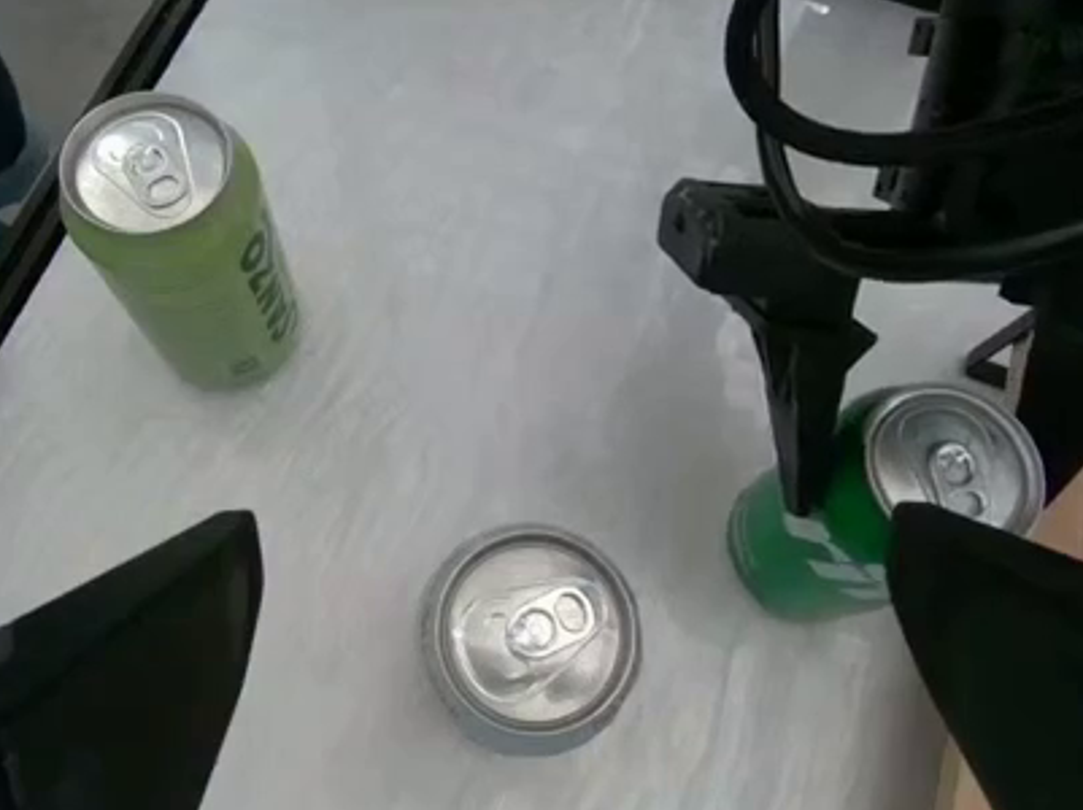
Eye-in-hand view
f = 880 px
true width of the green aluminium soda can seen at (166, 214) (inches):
2.5
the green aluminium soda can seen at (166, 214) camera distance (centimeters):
27.6
